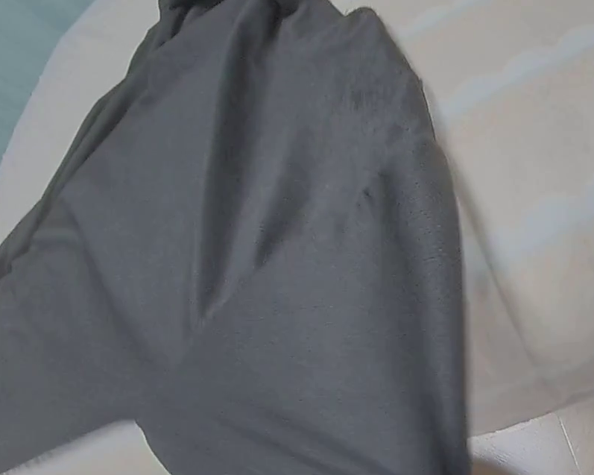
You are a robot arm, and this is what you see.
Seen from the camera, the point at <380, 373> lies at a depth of 13.2 cm.
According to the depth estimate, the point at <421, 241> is 13.5 cm from the camera.
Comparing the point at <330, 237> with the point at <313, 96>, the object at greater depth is the point at <313, 96>.
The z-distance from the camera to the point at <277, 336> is 17.2 cm.
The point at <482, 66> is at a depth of 17.0 cm.
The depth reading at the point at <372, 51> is 21.2 cm.
